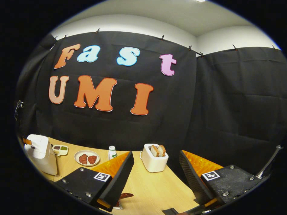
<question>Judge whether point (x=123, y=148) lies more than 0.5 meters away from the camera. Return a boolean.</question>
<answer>True</answer>
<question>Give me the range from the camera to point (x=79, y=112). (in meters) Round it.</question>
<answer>0.72 meters</answer>
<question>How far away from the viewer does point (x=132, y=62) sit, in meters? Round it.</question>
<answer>0.77 meters</answer>
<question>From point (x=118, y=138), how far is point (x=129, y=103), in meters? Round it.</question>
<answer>0.37 meters</answer>
